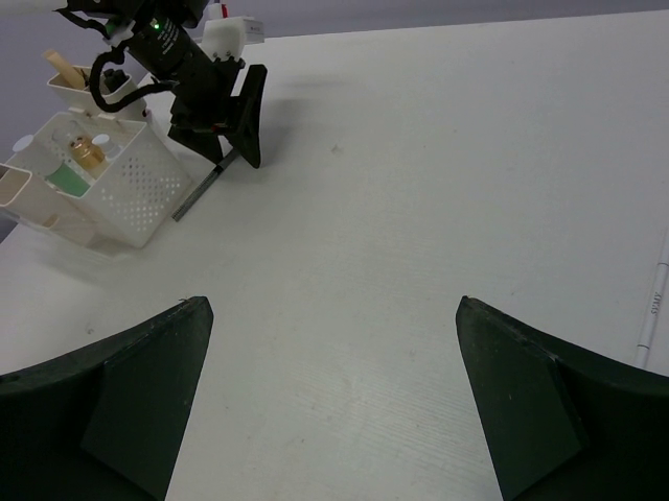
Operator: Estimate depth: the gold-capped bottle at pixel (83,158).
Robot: 50.2 centimeters
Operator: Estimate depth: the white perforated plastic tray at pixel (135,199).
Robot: 48.7 centimeters
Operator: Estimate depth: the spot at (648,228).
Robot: 33.6 centimeters
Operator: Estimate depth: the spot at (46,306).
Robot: 50.7 centimeters
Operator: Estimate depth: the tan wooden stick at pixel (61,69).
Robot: 51.3 centimeters
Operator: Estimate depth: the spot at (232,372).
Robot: 37.9 centimeters
